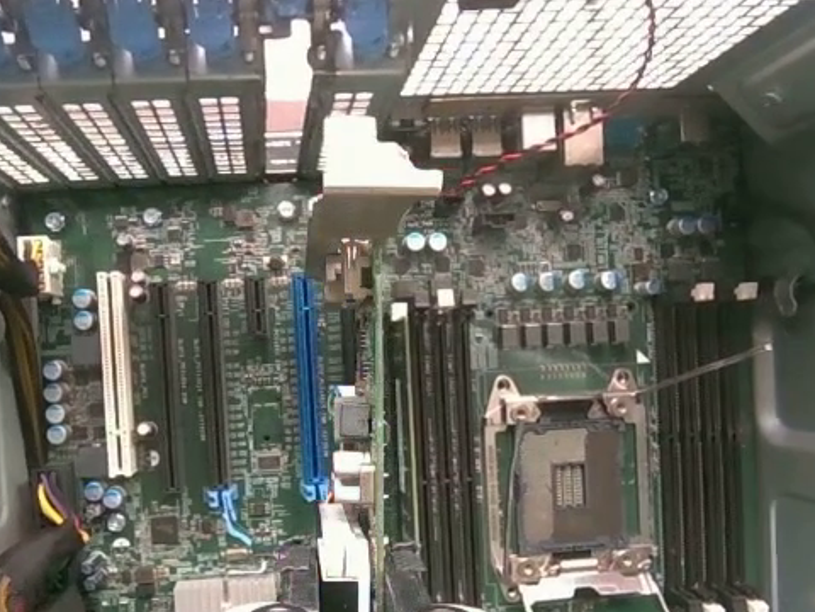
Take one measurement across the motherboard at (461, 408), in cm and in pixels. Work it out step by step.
Actual size ≈ 31.6 cm
Opposite edges: (48, 416), (746, 404)
Apparent size = sqrt((746 - 48)^2 + (416 - 404)^2) = 698 px
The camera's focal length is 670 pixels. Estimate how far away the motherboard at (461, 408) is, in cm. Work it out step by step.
Depth = focal length * actual size / apparent size = 670 * 31.6 / 698 = 30.3 cm
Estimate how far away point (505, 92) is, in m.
0.265
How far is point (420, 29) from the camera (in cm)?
20.4
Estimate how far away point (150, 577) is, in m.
0.293
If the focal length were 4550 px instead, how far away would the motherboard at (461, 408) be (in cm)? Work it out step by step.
Depth = focal length * actual size / apparent size = 4550 * 31.6 / 698 = 206.0 cm
